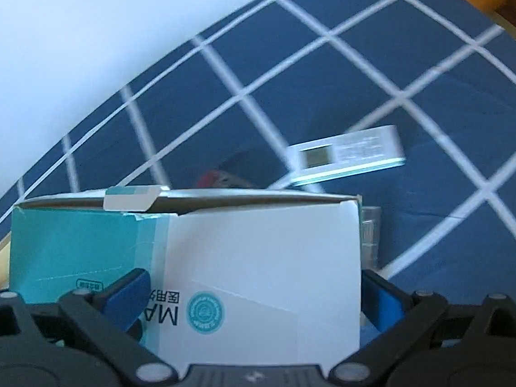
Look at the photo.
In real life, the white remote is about 0.120 metres long.
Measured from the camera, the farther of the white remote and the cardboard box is the white remote.
